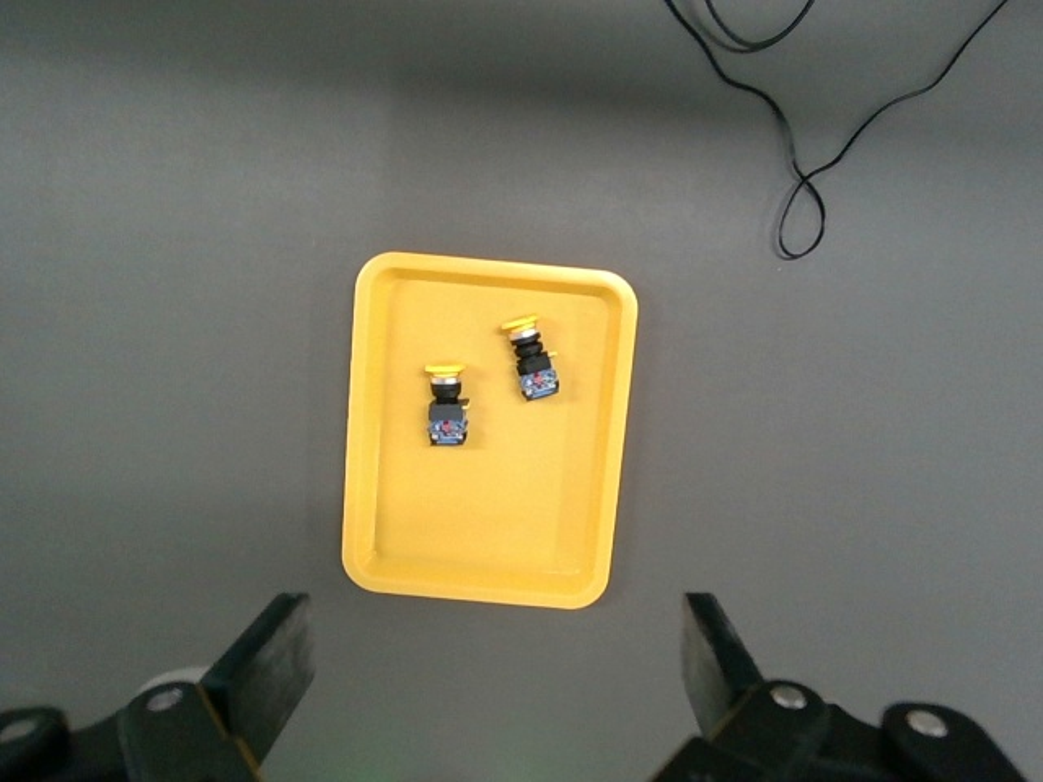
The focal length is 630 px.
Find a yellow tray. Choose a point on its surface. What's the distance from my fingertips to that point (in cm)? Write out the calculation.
Where the fingertips would meet: at (484, 622), depth ≈ 16.4 cm
Yellow tray: at (501, 517), depth ≈ 64.4 cm
Ahead = object depth − fingertip depth = 64.4 − 16.4 = 48.0 cm
Right of the fingertips ≈ -1.5 cm
Down from the fingertips ≈ 6.7 cm
Straight-line distance = √(ahead² + right² + down²) = √(48.0² + (-1.5)² + 6.7²) = 48.5 cm
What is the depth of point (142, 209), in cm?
61.5
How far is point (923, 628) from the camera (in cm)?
65.4
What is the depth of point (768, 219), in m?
0.61
